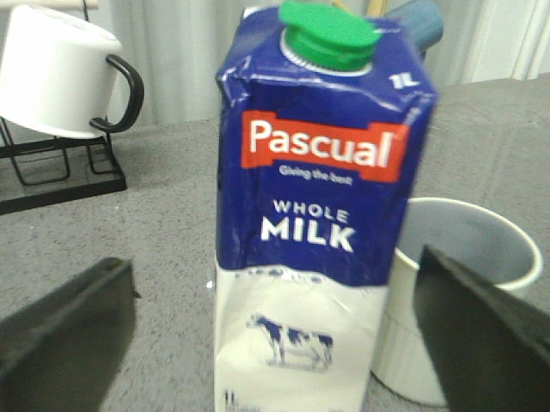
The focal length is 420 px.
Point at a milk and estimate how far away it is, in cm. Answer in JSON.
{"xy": [322, 197], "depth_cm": 14.7}
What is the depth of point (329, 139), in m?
0.137
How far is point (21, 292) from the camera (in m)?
0.309
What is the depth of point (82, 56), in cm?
33.5
